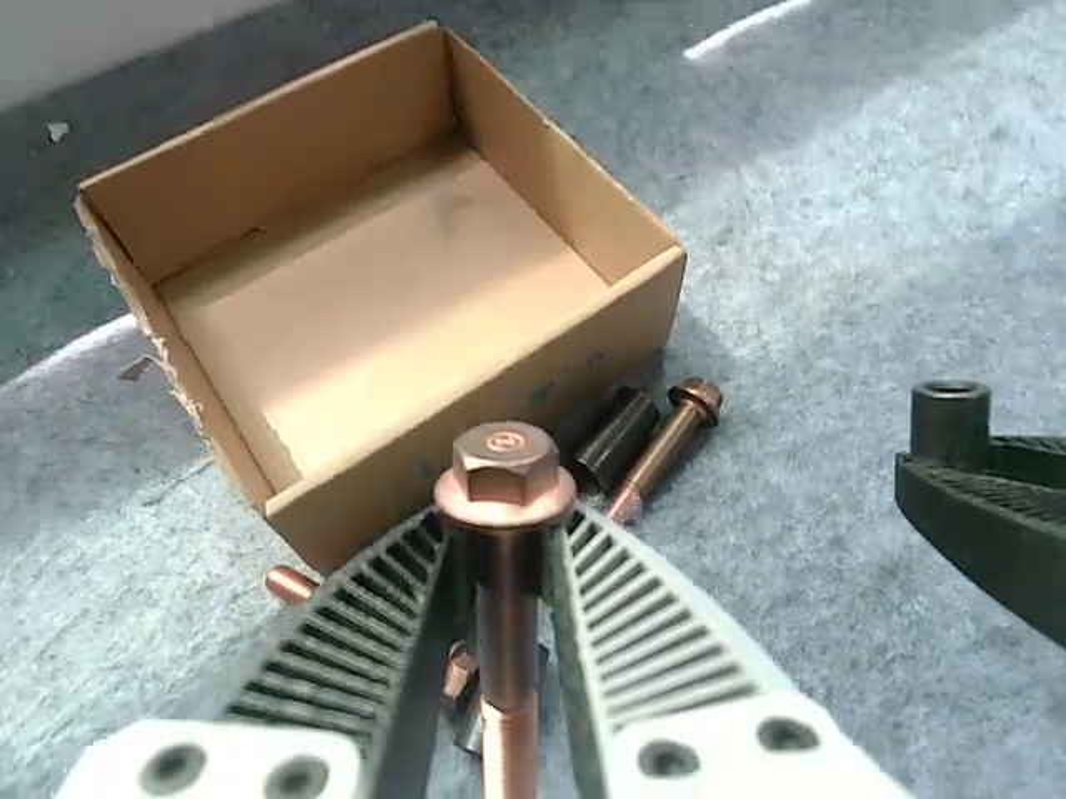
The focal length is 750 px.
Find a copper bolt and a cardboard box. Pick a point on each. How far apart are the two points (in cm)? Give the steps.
Copper bolt: at (697, 398), depth ≈ 25.9 cm
Cardboard box: at (378, 262), depth ≈ 30.9 cm
Offset across the image ≈ 13.2 cm
Depth offset = 30.9 − 25.9 = 5.0 cm
Distance = √(offset across the image² + depth offset²) = √(13.2² + 5.0²) = 14.1 cm
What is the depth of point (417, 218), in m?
0.32
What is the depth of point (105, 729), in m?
0.23
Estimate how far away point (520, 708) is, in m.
0.14
